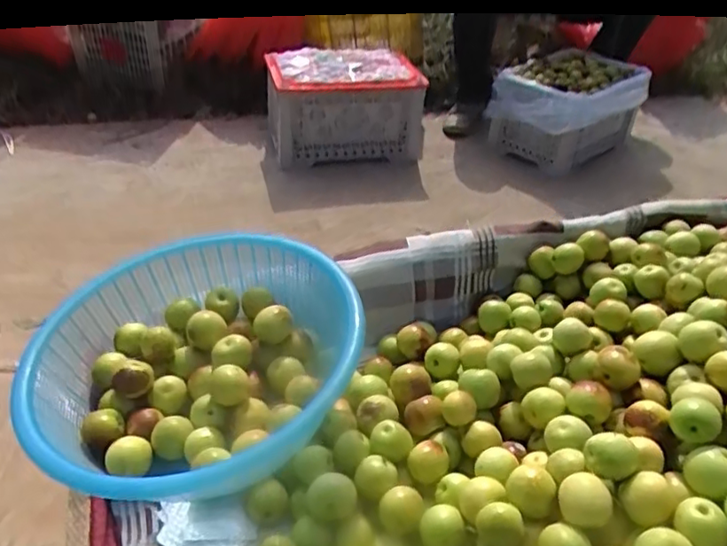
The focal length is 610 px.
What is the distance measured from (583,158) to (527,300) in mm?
1126

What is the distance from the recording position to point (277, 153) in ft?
4.810

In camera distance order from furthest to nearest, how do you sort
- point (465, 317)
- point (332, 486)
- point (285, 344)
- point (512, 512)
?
point (465, 317), point (285, 344), point (332, 486), point (512, 512)

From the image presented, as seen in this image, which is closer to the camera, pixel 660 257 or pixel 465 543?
pixel 465 543

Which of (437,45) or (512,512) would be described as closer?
(512,512)

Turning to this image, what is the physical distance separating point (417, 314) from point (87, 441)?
0.332 metres

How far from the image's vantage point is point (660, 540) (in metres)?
0.365

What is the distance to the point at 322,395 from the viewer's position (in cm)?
43.9

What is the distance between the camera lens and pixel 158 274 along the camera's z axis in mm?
596

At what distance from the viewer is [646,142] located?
5.925 feet

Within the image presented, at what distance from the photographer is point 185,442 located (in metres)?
0.488

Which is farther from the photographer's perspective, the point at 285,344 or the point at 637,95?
the point at 637,95

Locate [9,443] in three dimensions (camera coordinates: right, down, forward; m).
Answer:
(-0.520, 0.251, 0.890)

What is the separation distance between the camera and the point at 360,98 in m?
1.349

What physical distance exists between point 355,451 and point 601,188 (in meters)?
1.366

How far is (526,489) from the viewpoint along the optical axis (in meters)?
0.416

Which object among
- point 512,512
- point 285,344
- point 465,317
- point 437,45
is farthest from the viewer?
point 437,45

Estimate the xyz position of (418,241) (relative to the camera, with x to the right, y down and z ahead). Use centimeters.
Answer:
(5.8, -3.3, 64.0)

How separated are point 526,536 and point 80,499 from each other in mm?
331

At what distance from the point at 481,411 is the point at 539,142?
1272mm

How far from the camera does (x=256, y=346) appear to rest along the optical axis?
1.791ft

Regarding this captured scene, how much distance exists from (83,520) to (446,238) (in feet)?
1.358

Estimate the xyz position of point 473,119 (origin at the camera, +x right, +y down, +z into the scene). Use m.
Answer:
(0.316, -0.441, 1.737)
